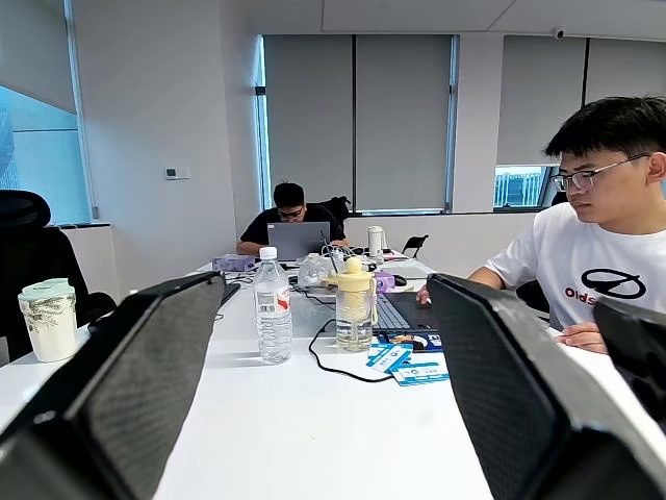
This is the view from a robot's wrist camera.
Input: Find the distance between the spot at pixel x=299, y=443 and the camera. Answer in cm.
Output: 41
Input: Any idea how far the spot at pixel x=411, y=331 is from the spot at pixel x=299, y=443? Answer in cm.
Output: 42
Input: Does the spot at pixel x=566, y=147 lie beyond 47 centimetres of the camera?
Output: yep
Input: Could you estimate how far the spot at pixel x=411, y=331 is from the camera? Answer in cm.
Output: 76
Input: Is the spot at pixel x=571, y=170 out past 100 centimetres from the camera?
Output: nope
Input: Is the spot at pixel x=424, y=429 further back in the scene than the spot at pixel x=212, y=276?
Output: yep
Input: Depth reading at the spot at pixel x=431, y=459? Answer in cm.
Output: 38
